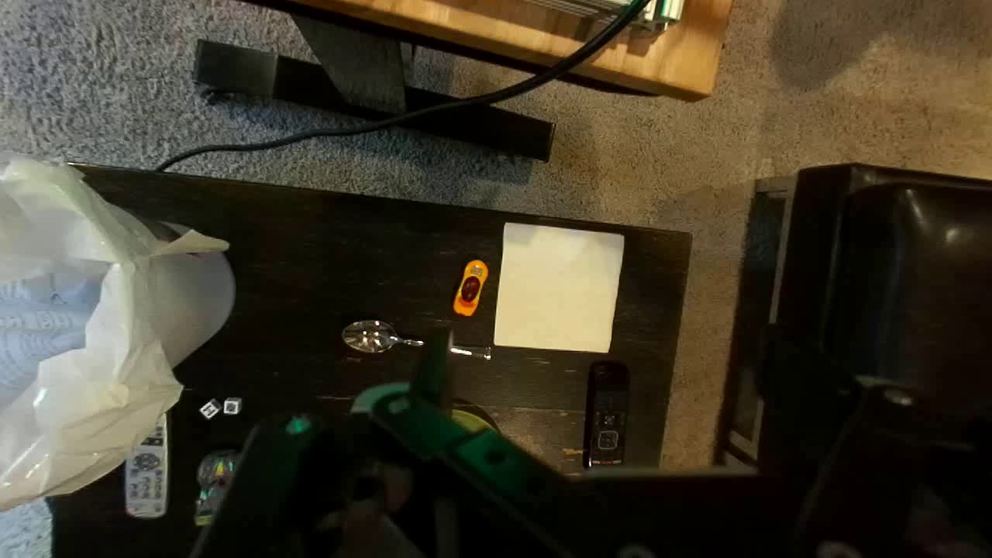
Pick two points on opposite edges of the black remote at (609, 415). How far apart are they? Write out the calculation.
Actual size ≈ 5.9 cm
Edge pixels: (585, 414), (628, 416)
Apparent size = √((628 - 585)² + (416 - 414)²) = 43 px
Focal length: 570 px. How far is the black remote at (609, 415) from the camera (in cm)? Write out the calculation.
Distance from the camera = focal length · actual size / apparent size = 570 · 5.9 / 43 = 78.2 cm
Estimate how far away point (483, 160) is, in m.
1.147
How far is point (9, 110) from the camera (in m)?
1.010
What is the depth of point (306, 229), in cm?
72.6
